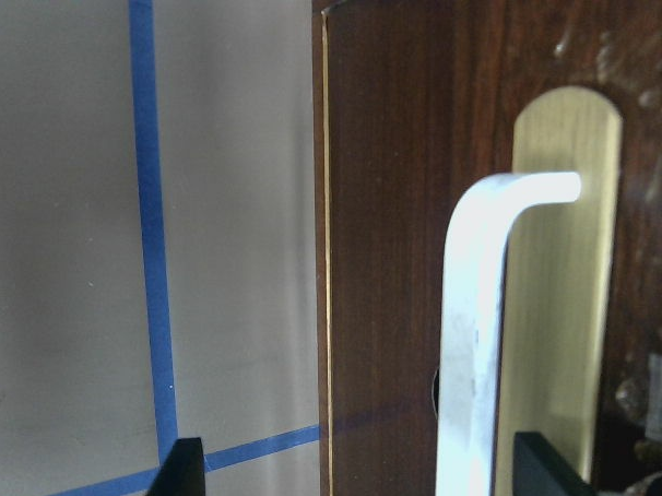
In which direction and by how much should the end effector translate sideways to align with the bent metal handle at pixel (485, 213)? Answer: That's 27 millimetres to the right.
